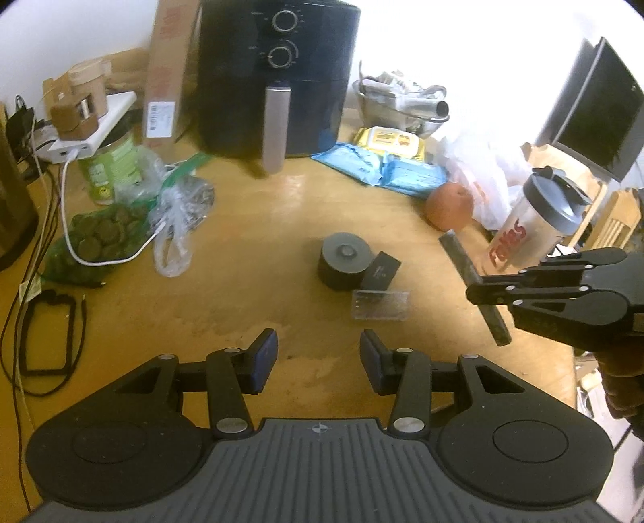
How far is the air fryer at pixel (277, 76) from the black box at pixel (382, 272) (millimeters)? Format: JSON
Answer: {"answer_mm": 307}
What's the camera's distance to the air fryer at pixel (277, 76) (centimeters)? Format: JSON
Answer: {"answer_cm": 36}
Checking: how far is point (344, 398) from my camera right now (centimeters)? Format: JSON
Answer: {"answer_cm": 28}
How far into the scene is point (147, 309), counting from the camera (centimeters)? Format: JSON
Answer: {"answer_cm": 29}
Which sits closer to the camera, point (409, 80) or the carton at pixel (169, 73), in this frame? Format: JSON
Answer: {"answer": "carton at pixel (169, 73)"}
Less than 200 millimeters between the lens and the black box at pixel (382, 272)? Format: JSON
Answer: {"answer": false}
